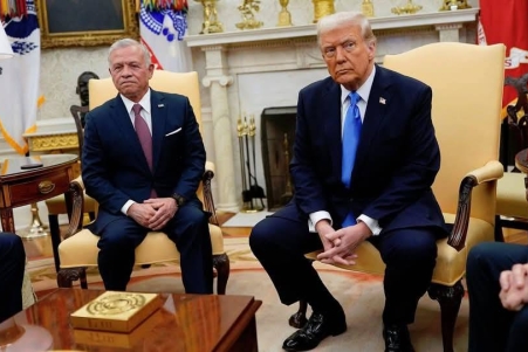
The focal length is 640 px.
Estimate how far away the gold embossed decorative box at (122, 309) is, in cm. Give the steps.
Edges: (71, 323), (162, 299)
Real span ~ 26.8 cm
Span in pixels = sqrt((162 - 71)**2 + (323 - 299)**2) = 94 px
Depth = focal length * real span / span in pixels = 640 * 26.8 / 94 = 182.5 cm
